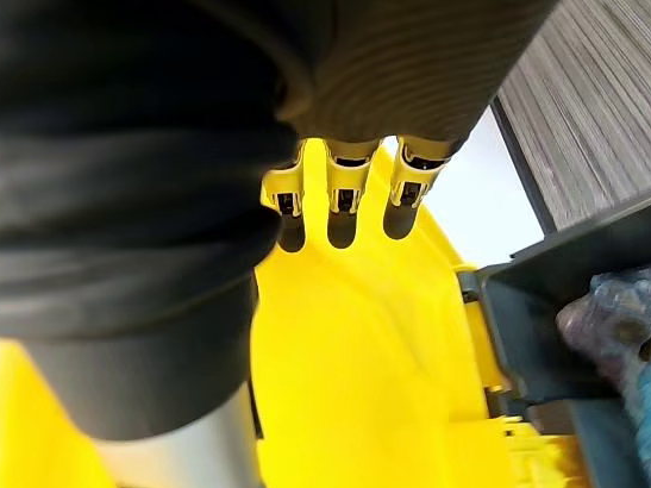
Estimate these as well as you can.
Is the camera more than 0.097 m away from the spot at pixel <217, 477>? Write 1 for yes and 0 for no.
0
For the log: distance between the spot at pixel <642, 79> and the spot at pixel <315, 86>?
The distance is about 0.819 m.
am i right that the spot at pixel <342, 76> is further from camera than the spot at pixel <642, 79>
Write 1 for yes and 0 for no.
0
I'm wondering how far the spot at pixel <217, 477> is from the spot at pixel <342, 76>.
About 0.080 m.
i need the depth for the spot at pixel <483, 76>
The camera is 0.075 m from the spot at pixel <483, 76>.
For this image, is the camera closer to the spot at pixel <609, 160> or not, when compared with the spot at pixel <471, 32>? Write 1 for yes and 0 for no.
0
